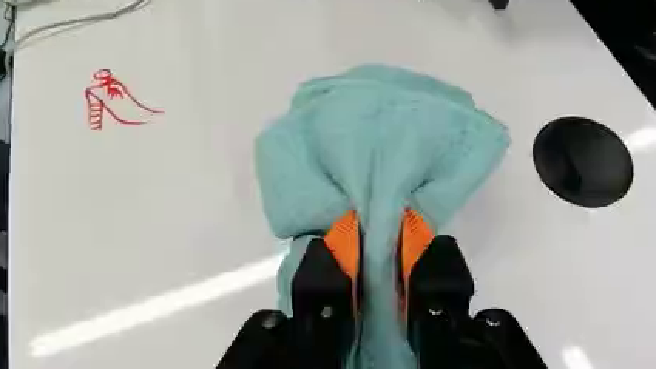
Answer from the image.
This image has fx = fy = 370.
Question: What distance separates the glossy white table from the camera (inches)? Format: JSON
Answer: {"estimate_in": 13}

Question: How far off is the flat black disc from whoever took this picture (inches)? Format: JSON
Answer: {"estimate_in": 13}

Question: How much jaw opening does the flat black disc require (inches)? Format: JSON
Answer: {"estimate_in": 4}

